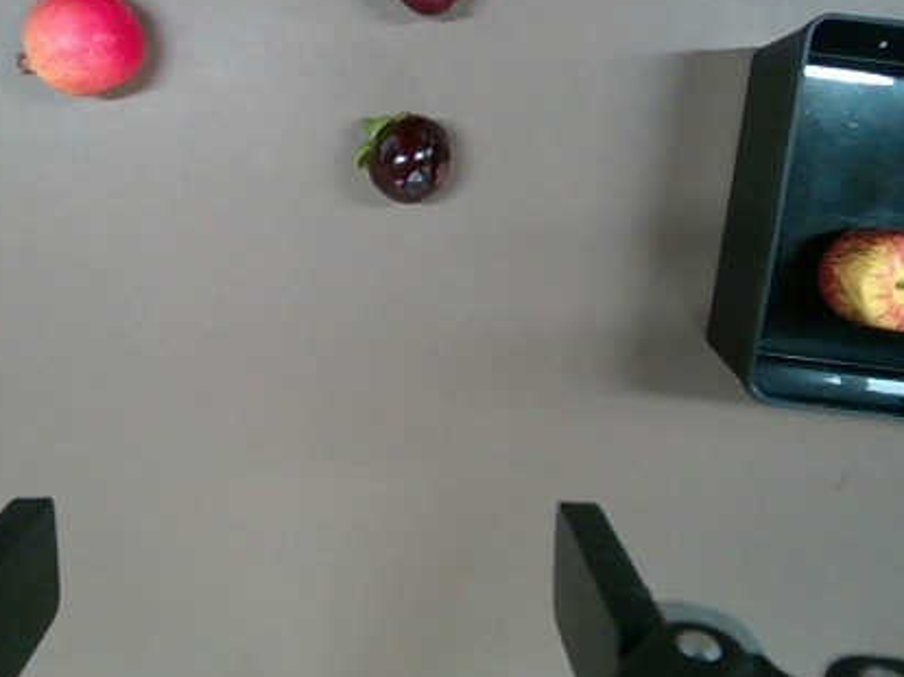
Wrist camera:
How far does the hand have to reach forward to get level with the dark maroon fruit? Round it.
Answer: 0.42 meters
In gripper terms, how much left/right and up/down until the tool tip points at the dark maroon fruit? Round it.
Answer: right by 0.04 meters, up by 0.08 meters
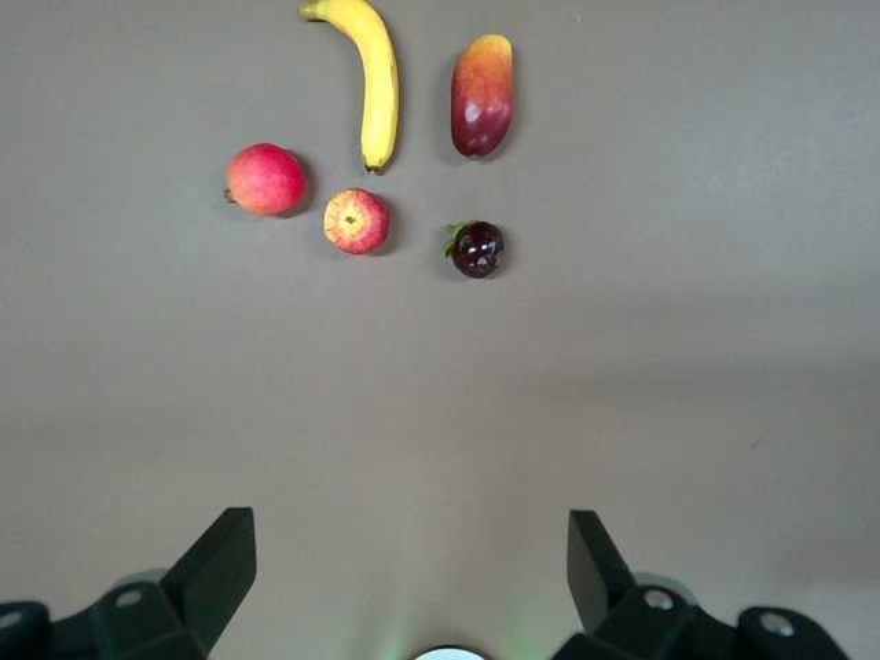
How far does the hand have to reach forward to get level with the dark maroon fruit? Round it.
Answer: 0.41 meters
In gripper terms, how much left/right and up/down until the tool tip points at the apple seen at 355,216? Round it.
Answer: left by 0.08 meters, up by 0.15 meters
